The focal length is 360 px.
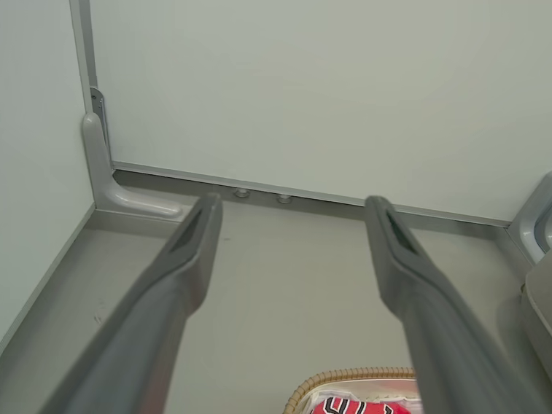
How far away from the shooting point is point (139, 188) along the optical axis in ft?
2.484

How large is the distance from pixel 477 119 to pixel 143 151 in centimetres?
63.2

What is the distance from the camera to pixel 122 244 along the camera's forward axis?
2.129ft

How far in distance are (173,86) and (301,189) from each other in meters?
0.319

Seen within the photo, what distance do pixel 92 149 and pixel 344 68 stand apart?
1.372 feet

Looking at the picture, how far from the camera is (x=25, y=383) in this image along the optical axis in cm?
45.9

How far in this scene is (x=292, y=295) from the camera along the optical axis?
0.634 metres

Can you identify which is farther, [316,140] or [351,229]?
[351,229]

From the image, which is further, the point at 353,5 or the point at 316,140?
the point at 316,140

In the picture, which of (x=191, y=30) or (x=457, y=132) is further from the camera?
(x=457, y=132)

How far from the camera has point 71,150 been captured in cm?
49.4

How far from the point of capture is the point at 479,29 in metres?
0.539

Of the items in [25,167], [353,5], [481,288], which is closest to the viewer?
[25,167]

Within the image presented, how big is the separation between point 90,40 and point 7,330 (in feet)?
1.398

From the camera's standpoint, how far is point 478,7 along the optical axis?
1.701 feet

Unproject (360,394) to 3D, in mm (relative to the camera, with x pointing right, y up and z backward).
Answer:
(97, -214, -412)

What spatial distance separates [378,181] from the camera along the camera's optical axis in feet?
2.395

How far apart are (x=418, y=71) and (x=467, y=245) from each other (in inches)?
17.39

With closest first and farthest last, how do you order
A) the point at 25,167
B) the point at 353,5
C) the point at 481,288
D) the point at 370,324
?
1. the point at 25,167
2. the point at 353,5
3. the point at 370,324
4. the point at 481,288

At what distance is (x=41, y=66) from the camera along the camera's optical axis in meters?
0.390

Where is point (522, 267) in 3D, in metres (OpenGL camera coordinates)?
(0.542, -0.134, -0.770)

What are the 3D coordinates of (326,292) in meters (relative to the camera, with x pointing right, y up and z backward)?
(0.091, -0.154, -0.650)

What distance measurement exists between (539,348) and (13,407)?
749 millimetres
